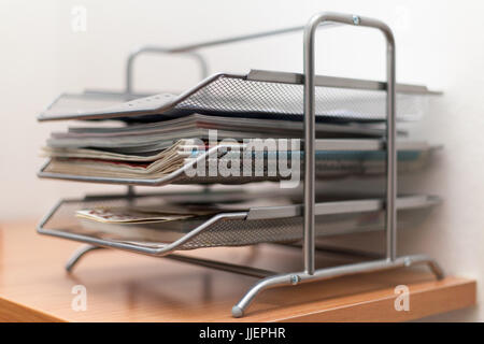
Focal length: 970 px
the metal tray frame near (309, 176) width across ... 303 mm.
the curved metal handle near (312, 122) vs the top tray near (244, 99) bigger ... The top tray.
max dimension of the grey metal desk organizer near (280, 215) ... 338 mm.
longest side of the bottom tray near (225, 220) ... 386 mm.
